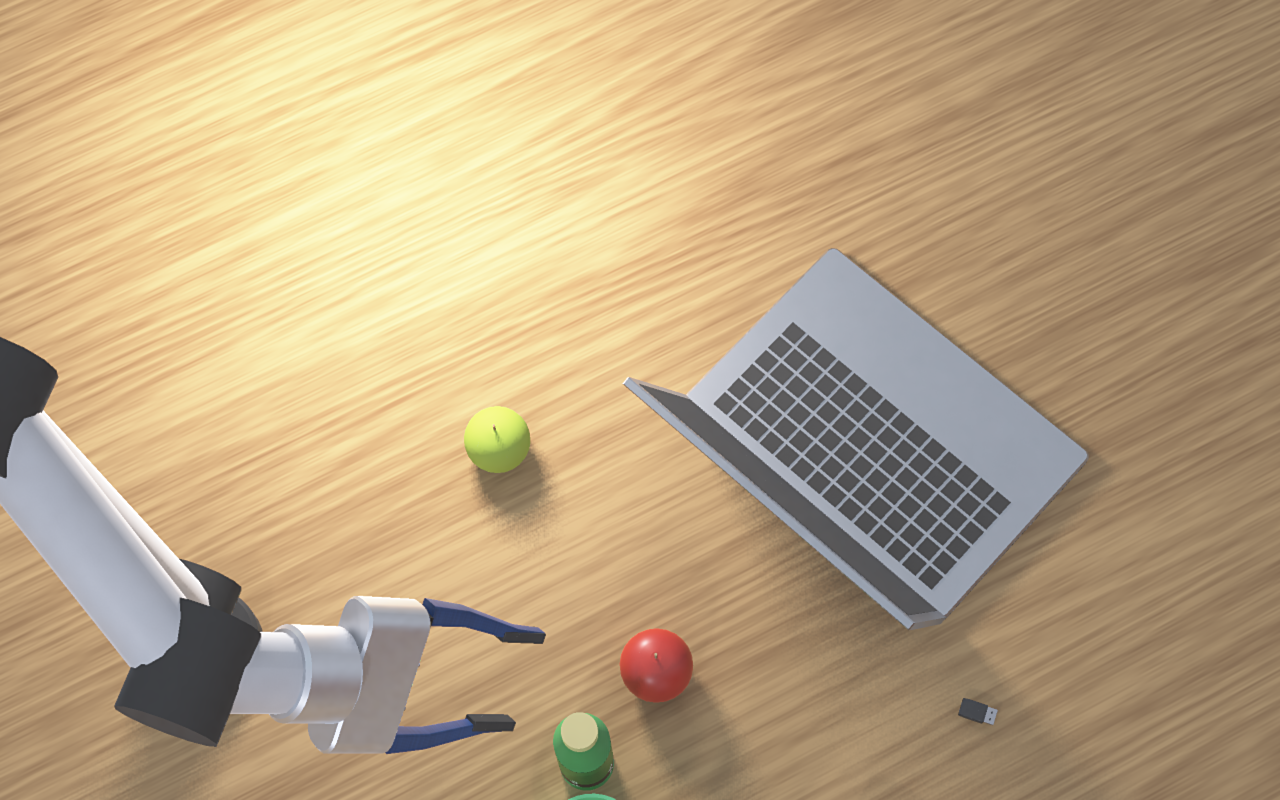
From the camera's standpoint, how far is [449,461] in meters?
1.940

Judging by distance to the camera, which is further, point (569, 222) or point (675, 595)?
point (569, 222)

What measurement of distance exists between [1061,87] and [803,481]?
0.489m

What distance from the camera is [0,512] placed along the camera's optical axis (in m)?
1.931

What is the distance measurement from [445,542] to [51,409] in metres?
0.397

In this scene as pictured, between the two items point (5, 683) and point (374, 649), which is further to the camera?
point (5, 683)

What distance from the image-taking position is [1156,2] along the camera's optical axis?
209.6 cm

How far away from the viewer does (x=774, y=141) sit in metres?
2.050

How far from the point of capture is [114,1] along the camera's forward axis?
2.122 metres

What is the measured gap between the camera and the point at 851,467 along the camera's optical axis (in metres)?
1.916

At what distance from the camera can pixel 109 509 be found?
134.1 centimetres

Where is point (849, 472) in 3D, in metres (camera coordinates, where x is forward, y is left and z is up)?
(1.914, -0.191, -0.066)

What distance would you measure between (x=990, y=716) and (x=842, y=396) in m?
0.322

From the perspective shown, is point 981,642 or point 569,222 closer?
point 981,642

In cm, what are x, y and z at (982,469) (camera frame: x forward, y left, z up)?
(191.4, -31.2, -6.3)

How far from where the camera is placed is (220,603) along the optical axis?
69.37 inches

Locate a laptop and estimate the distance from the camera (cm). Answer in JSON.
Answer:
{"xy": [875, 440], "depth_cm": 192.6}

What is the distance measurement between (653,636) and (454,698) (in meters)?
0.190
